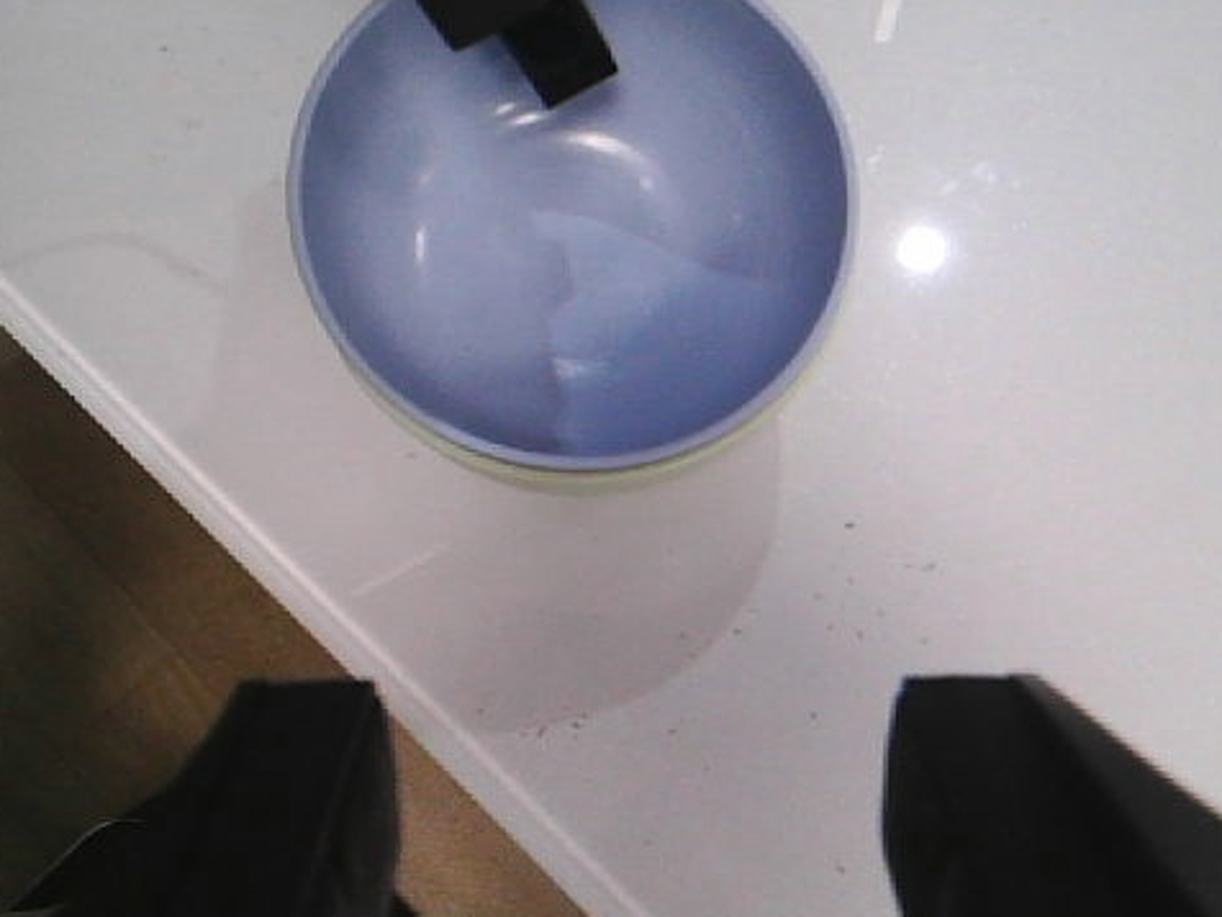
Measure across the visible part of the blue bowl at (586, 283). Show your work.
Physical size ≈ 13.4 cm
Opposite edges: (311, 291), (839, 128)
Size in the image = √((839 - 311)² + (291 - 128)²) = 553 px
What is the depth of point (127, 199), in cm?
39.5
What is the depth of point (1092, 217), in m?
0.383
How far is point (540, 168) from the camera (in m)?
0.358
